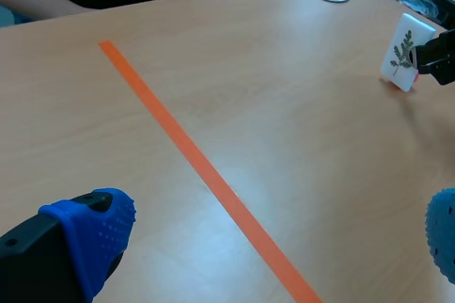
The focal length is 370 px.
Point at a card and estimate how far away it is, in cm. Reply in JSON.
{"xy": [412, 34], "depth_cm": 49.4}
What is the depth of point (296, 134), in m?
0.466
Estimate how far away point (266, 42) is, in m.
0.598
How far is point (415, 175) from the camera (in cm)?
44.5
